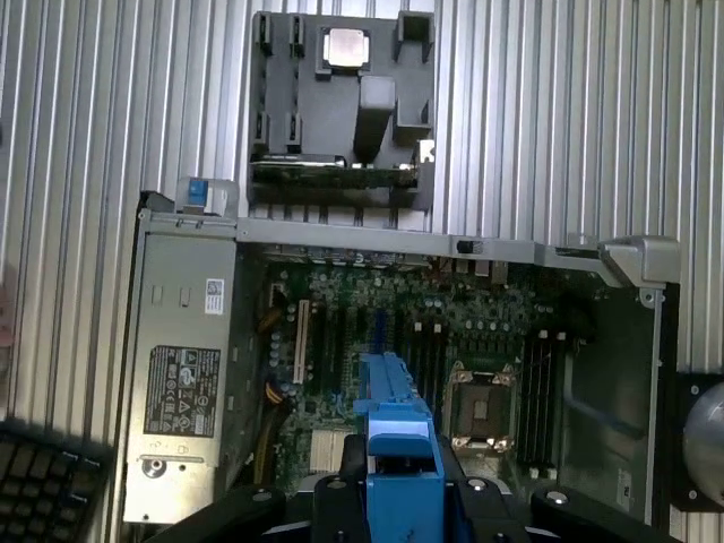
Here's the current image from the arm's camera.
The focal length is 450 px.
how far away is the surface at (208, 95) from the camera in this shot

19.4 in

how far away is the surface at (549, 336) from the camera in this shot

19.0 in

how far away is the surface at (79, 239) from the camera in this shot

18.9 in

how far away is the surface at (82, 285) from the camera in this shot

18.9 in

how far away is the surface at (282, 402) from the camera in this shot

16.1 in

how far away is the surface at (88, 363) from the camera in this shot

18.9 in

